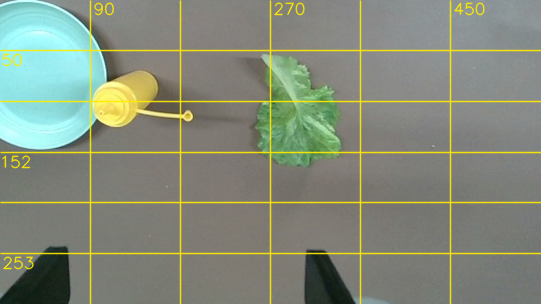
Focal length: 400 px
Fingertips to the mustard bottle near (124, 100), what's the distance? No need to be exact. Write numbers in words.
twenty-seven centimetres
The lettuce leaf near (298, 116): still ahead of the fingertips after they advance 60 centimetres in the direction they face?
no
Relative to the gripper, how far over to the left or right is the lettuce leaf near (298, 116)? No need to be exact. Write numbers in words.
twelve centimetres right
